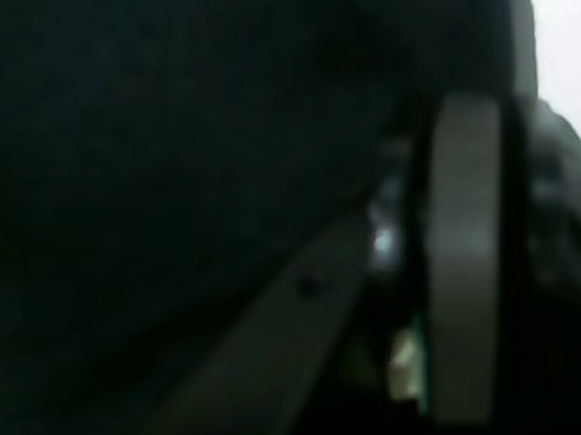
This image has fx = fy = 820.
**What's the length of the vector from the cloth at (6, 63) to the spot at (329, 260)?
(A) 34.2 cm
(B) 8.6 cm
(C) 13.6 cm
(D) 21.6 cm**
(B)

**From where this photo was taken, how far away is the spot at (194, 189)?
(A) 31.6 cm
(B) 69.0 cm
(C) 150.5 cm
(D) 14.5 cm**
(D)

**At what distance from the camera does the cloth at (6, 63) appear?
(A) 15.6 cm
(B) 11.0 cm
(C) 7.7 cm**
(A)

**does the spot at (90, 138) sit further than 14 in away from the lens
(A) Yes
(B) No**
(B)

